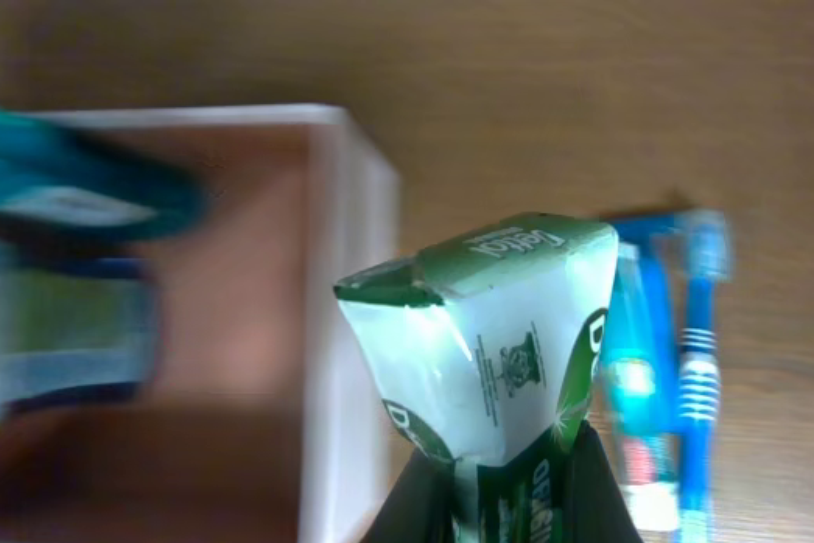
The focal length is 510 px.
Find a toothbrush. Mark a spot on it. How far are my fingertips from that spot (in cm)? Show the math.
Where the fingertips would meet: pixel (469, 464), depth ≈ 9.5 cm
Toothbrush: pixel (704, 226), depth ≈ 27.1 cm
Forward = object depth − fingertip depth = 27.1 − 9.5 = 17.6 cm
Right of the fingertips ≈ 12.6 cm
Down from the fingertips ≈ -6.3 cm
Distance = √(forward² + right² + down²) = √(17.6² + 12.6² + (-6.3)²) = 22.5 cm
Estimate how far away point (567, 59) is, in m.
0.294
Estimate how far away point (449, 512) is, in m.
0.065
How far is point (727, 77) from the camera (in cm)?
28.3
